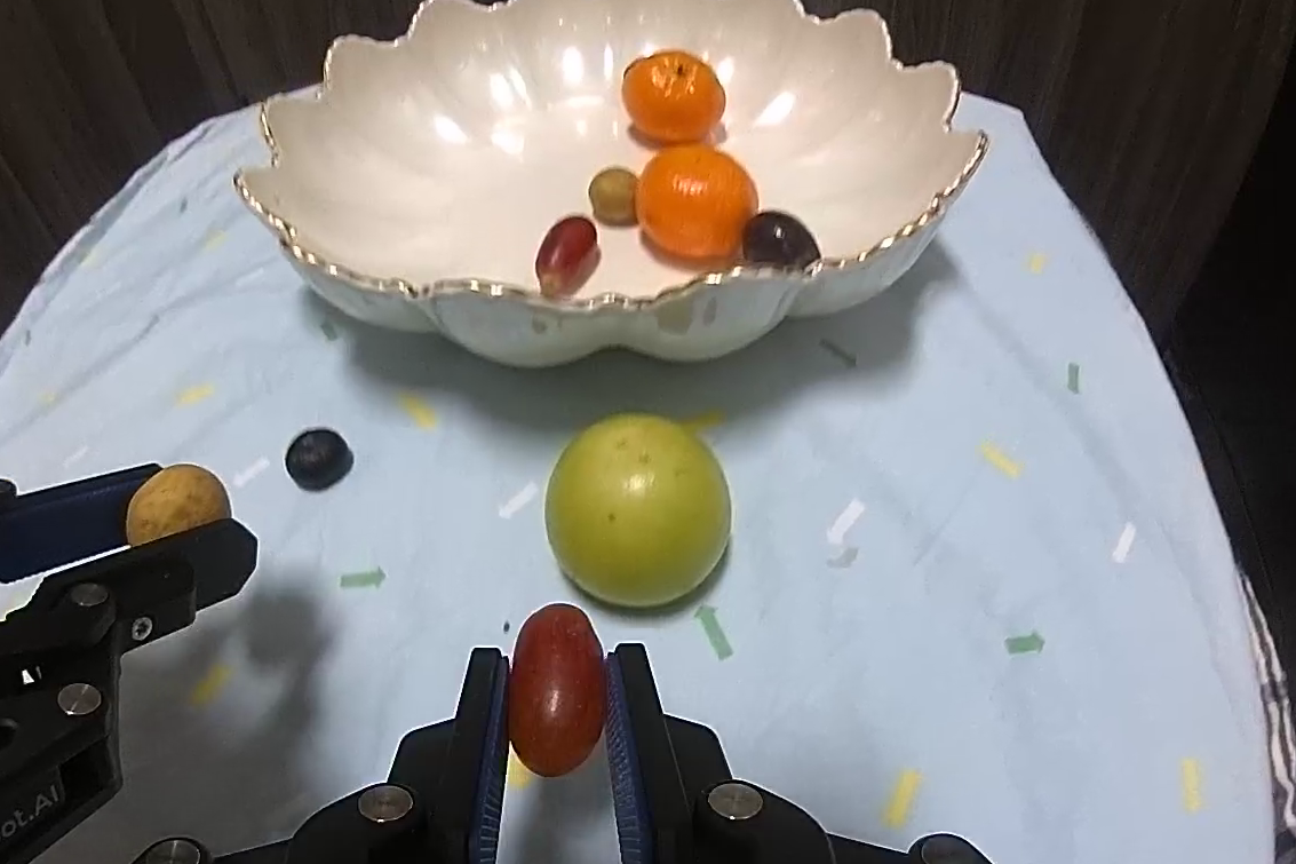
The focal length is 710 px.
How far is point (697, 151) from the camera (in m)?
0.236
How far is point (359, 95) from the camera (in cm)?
29.1
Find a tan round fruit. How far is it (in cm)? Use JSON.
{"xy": [179, 497], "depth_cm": 14.1}
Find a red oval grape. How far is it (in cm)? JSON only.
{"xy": [554, 688], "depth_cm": 11.0}
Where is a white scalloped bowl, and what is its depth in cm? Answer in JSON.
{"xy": [414, 188], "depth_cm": 30.1}
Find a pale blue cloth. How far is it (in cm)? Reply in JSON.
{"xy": [1106, 766], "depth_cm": 13.3}
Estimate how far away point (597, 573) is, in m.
0.170
